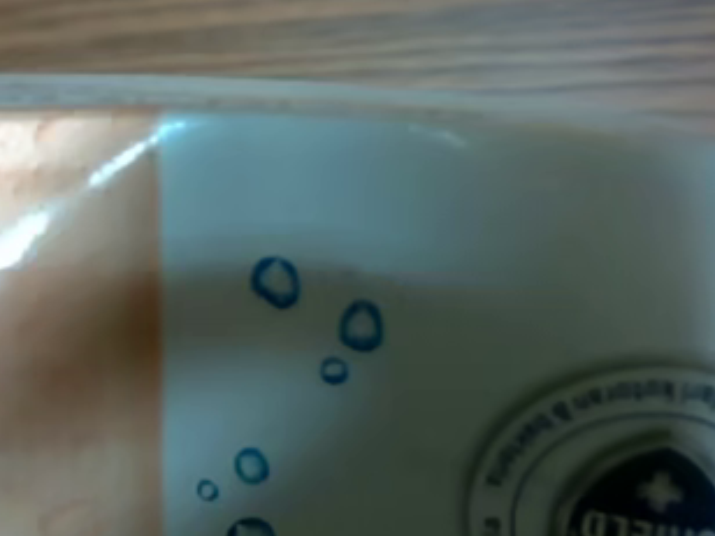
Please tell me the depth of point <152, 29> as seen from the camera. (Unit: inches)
About 12.2 inches.
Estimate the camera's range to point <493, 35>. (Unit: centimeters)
About 30.4 centimeters.
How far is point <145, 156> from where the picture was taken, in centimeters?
About 4.7 centimeters.
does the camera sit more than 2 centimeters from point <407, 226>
Yes.
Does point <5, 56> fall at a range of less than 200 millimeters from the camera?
No.
